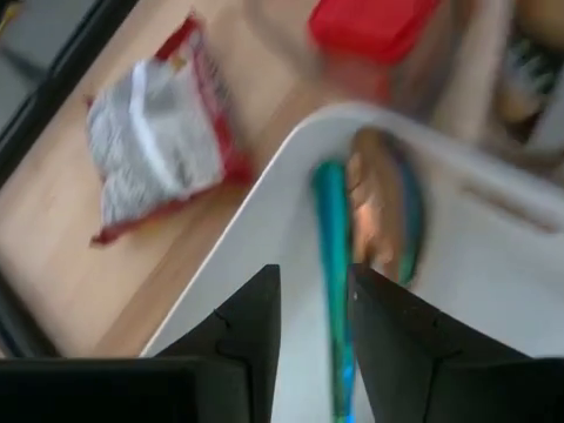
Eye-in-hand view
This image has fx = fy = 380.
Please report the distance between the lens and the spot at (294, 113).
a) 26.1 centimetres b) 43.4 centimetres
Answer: a
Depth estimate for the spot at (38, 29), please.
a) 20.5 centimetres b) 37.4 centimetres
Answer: b
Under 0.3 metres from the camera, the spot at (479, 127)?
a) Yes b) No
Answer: a
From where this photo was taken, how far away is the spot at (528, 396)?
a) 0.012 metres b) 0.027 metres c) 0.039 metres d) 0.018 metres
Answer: c
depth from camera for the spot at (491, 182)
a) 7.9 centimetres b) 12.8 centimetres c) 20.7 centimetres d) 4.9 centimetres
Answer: b
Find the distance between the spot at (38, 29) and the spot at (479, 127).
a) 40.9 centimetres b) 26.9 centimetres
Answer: a
